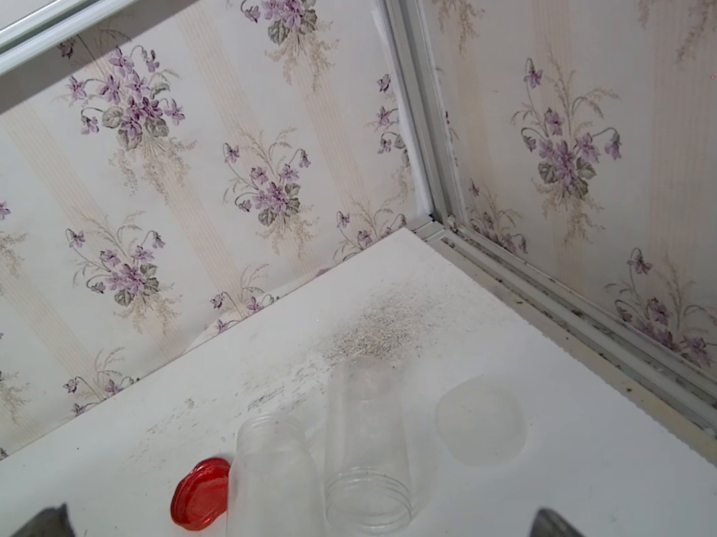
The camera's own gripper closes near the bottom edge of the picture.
What's the approach distance from the fingertips to the red lid at pixel (200, 500)?
a: 0.15 m
b: 0.23 m
c: 0.35 m
-> b
What direction, left or right, puts the gripper in line with the red lid at pixel (200, 500)?
a: left
b: right
-> a
